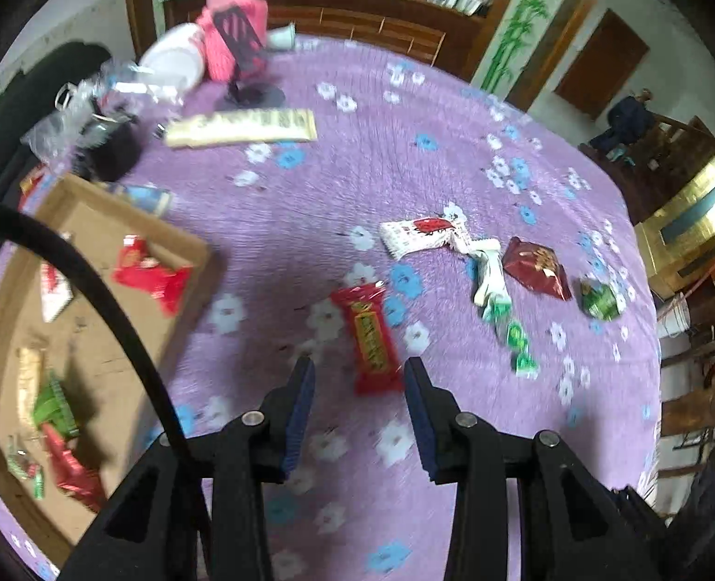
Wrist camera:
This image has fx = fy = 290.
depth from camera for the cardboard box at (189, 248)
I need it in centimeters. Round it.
14 cm

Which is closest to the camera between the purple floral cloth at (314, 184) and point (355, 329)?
point (355, 329)

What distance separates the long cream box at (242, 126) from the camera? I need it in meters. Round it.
0.20 m

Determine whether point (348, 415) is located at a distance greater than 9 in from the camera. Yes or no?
no

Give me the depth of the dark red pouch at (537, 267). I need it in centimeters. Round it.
19 cm

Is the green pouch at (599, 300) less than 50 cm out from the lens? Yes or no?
yes

